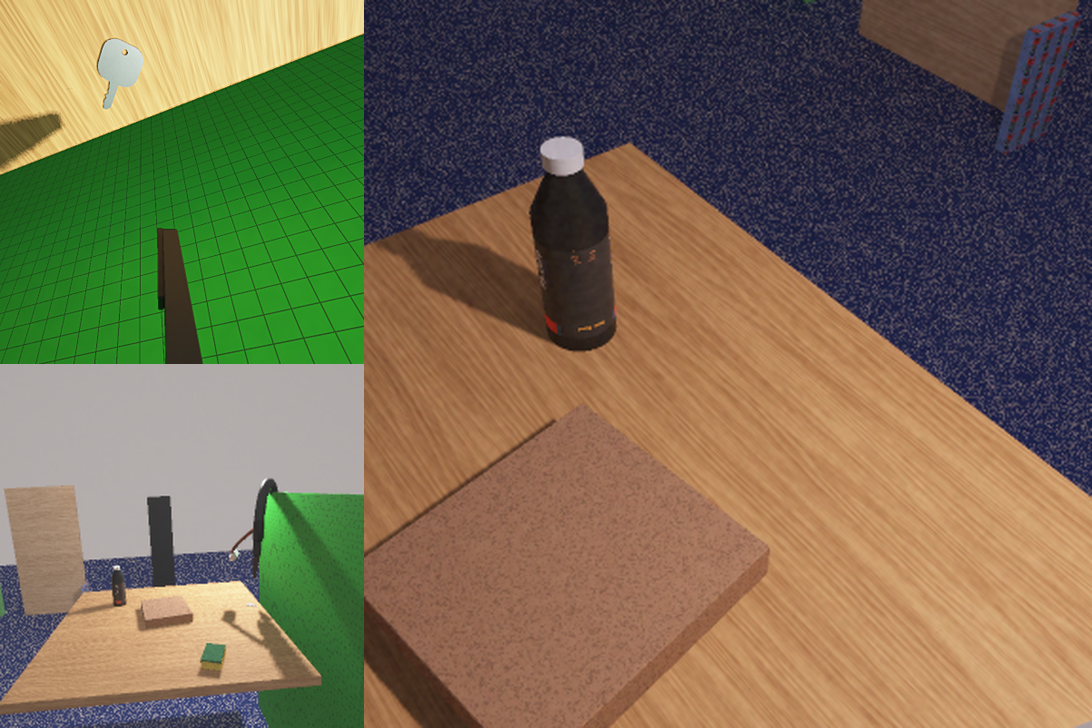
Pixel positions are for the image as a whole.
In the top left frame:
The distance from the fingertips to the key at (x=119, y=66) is 13.4 cm.
